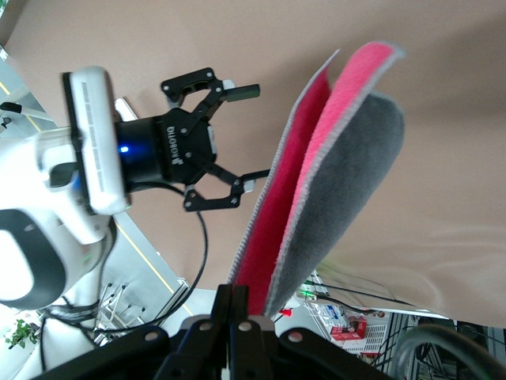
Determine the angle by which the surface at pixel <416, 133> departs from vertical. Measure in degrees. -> 90 degrees
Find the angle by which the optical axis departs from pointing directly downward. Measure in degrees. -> 49 degrees
